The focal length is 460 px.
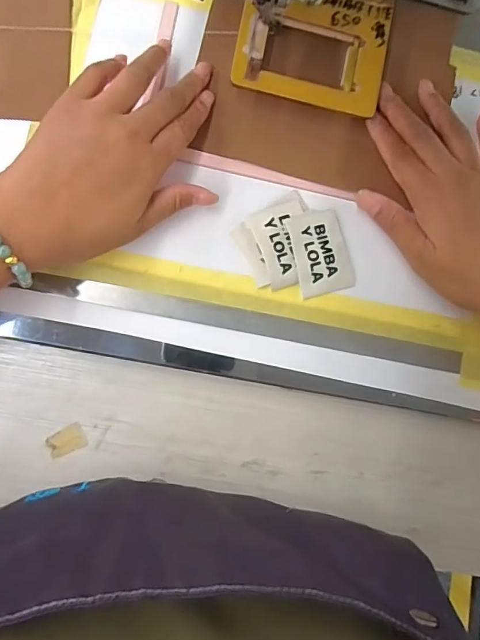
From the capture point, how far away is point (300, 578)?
20.4cm

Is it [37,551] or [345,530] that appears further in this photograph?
[345,530]

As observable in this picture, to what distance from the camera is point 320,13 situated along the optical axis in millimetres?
319

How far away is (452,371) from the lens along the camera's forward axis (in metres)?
0.343

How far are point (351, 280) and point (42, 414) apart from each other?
9.33 inches

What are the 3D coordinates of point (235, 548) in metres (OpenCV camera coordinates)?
(-0.002, 0.106, 0.218)

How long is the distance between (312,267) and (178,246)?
95 mm

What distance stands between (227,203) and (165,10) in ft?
0.491

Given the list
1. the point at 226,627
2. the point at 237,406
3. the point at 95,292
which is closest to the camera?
the point at 226,627

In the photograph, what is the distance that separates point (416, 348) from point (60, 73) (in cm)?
32.0

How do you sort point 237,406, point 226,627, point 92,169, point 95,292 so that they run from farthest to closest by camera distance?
point 237,406 > point 95,292 > point 92,169 > point 226,627

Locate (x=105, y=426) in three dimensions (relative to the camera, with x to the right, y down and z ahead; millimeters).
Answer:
(-95, 75, 325)

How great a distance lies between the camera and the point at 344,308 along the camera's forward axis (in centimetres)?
32.9

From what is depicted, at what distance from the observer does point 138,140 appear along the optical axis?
0.274 meters

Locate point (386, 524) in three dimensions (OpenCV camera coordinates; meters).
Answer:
(0.108, 0.150, 0.345)

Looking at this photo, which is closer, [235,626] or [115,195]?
[235,626]

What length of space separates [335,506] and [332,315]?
0.457 ft

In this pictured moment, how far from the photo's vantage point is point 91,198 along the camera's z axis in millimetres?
267

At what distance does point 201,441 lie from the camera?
33.4cm

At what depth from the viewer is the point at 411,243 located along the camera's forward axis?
1.015 ft

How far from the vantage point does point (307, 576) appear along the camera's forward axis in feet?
0.679

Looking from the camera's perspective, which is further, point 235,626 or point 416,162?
point 416,162

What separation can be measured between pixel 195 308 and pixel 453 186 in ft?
0.642
